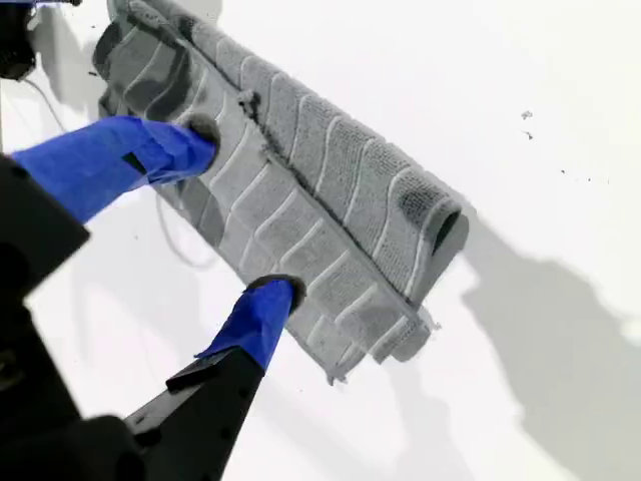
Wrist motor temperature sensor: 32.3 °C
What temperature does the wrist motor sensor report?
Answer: The wrist motor sensor reports 32.3 °C.
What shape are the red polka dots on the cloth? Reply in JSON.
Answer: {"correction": "The cloth has no red polka dots; it is grey with thin pale stripes."}
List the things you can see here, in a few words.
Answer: Striped grey cloth, blue-tipped black gripper, white surface
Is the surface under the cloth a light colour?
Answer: Yes, the surface under the cloth is white.
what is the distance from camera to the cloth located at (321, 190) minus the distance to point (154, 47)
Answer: -4.8 centimeters
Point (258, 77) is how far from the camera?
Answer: 24.4 centimeters
